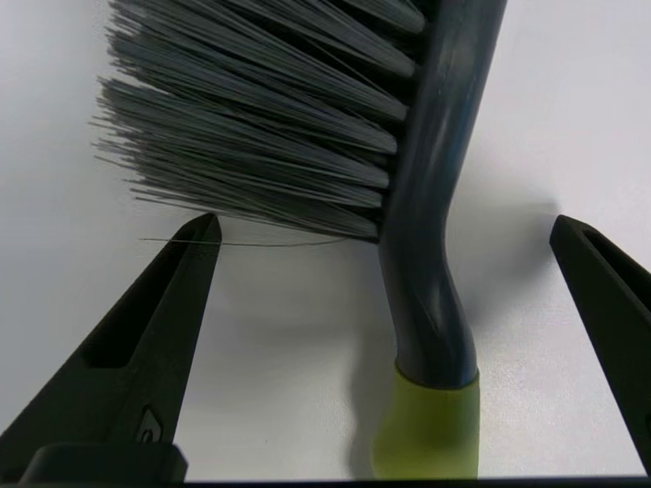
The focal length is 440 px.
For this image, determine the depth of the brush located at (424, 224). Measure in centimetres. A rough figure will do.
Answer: about 10 cm
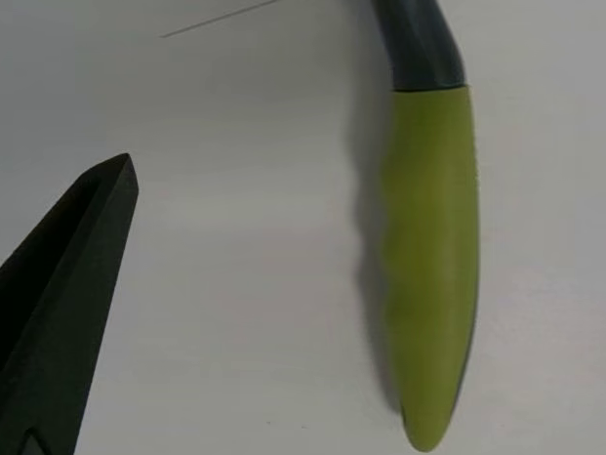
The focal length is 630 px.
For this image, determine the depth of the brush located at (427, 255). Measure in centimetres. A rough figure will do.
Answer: about 18 cm
